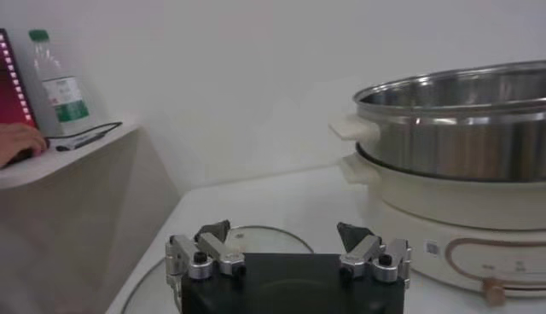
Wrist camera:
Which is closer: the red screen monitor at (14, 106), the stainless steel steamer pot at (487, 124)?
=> The stainless steel steamer pot
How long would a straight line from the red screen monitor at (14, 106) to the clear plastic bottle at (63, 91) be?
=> 17.7 centimetres
